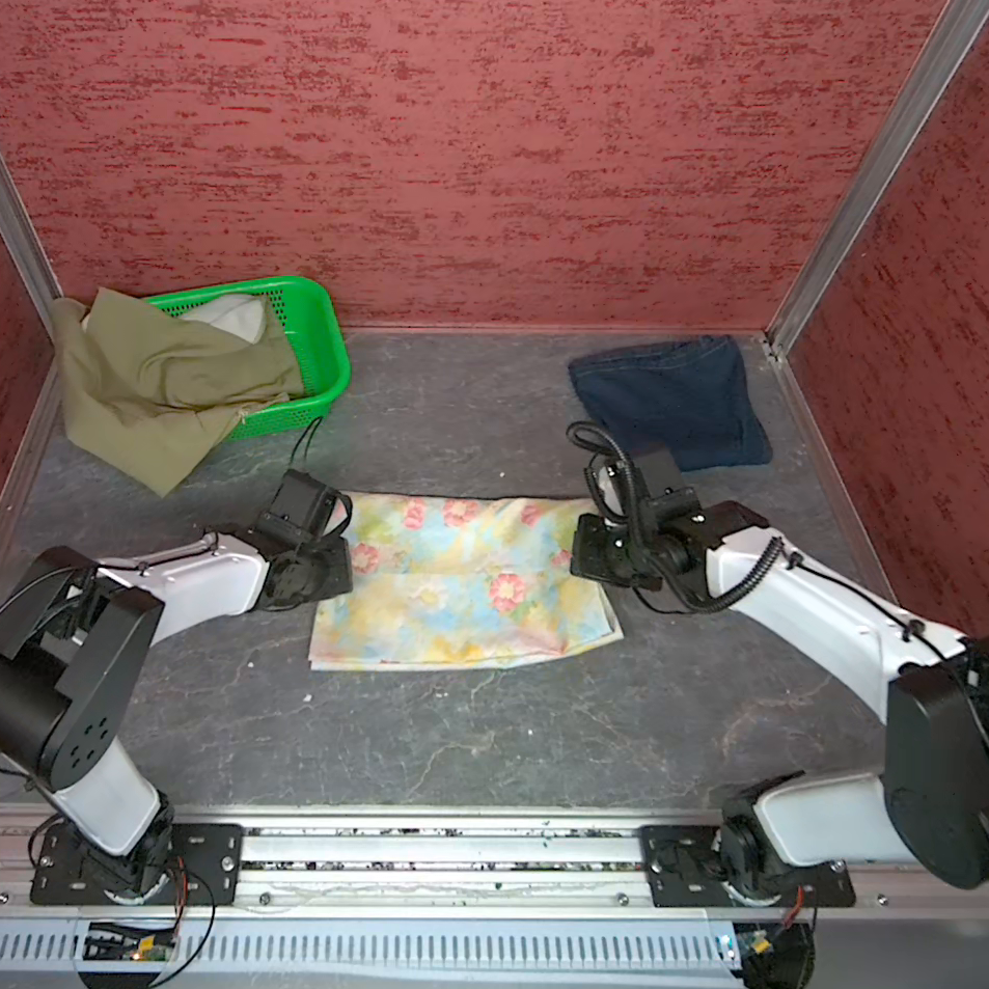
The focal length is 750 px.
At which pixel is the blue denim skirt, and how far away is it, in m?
(708, 399), 1.110 m
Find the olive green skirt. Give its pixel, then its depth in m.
(150, 390), 1.141 m
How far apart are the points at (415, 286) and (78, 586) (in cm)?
78.8
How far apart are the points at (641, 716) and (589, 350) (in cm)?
57.8
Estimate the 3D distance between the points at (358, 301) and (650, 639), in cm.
66.9
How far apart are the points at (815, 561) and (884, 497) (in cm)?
58.3
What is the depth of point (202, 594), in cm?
58.9
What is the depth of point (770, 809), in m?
0.64
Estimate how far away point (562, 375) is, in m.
1.19
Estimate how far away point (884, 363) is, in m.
1.03
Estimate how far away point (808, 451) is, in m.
1.11
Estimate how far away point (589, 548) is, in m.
0.80
